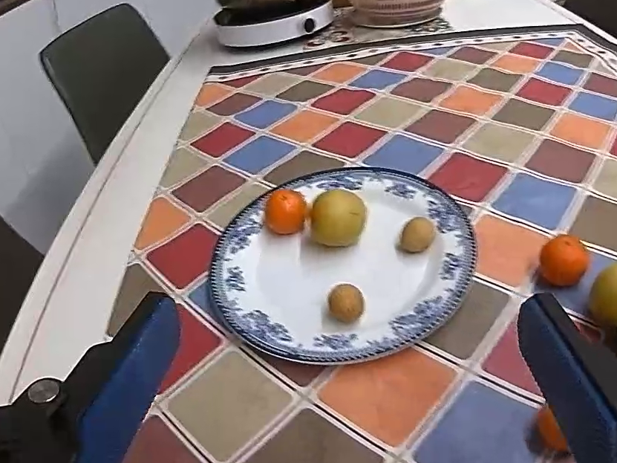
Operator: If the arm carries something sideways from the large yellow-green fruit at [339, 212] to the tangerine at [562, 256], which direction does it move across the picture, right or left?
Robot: right
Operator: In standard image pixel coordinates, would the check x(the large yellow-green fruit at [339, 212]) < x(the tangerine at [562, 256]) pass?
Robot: yes
